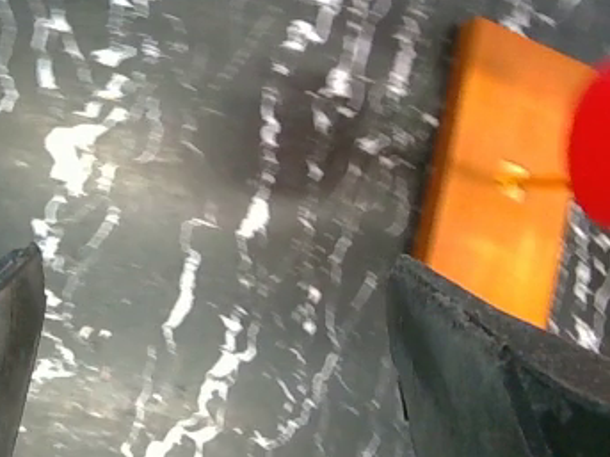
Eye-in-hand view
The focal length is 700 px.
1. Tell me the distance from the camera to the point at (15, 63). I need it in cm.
37.1
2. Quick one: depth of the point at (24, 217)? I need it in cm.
38.1
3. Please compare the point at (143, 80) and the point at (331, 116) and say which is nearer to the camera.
point at (143, 80)
